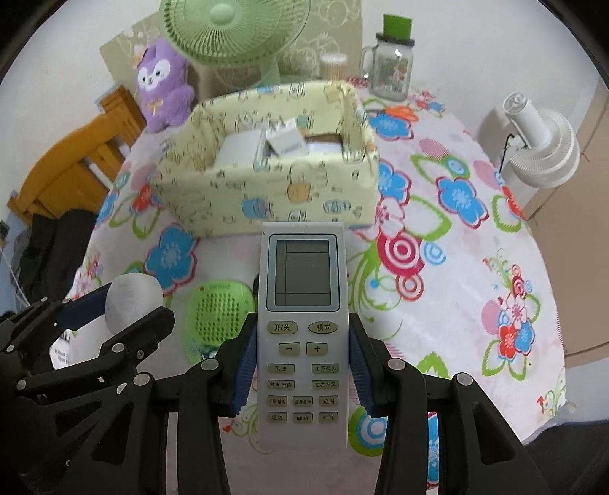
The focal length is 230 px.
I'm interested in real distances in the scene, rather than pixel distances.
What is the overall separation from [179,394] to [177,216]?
194mm

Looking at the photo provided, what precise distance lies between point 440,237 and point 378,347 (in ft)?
0.646

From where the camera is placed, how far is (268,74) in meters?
0.329

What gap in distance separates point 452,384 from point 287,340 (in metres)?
0.074

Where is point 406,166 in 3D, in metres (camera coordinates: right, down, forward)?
(0.139, -0.126, 0.276)

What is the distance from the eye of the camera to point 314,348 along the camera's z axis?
102 millimetres

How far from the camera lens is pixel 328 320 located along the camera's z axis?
0.107m

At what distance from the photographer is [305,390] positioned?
9.6 centimetres

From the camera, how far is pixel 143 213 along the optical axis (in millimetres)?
290

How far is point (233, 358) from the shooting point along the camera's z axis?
0.080 m

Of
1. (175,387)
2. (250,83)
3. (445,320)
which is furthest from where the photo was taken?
(250,83)

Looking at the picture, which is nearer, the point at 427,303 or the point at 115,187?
the point at 427,303

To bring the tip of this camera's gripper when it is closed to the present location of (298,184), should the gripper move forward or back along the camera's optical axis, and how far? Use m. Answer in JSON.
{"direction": "forward", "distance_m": 0.047}

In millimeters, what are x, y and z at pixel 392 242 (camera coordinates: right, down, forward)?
(94, -19, 231)

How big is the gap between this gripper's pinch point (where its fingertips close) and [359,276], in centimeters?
10.6

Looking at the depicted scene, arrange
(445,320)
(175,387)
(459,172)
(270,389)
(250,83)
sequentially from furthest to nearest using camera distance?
(250,83)
(459,172)
(445,320)
(270,389)
(175,387)

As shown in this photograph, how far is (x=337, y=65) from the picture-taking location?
0.342m

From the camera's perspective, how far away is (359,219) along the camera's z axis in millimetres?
214

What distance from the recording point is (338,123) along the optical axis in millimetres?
265

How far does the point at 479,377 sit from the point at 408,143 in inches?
12.68

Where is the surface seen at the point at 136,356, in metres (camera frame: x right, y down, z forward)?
(-0.082, 0.047, 0.087)

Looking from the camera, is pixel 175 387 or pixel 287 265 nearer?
pixel 175 387

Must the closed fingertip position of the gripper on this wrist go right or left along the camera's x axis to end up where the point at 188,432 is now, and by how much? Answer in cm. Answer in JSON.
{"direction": "left", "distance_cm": 3.1}

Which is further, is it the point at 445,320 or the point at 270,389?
the point at 445,320

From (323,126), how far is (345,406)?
11.81 inches

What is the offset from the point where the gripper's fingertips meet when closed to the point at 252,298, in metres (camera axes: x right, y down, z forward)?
(-0.047, -0.001, 0.083)

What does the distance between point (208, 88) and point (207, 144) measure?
0.329m
